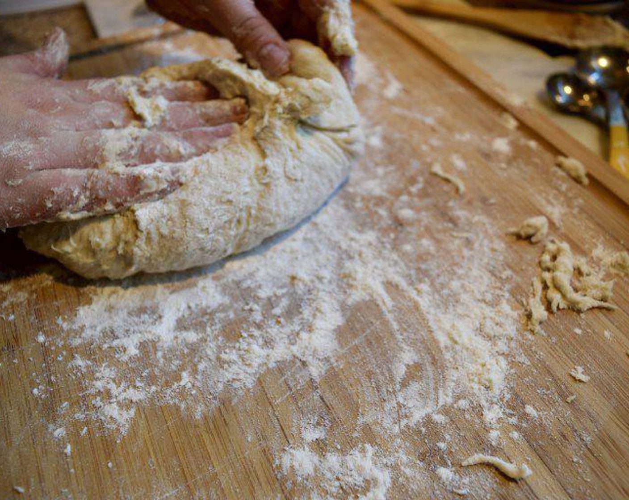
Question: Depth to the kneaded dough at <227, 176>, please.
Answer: 15.1 inches

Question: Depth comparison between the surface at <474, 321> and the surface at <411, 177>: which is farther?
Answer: the surface at <411, 177>

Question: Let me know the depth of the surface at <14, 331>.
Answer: 14.9 inches

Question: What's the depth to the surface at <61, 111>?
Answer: 15.1 inches

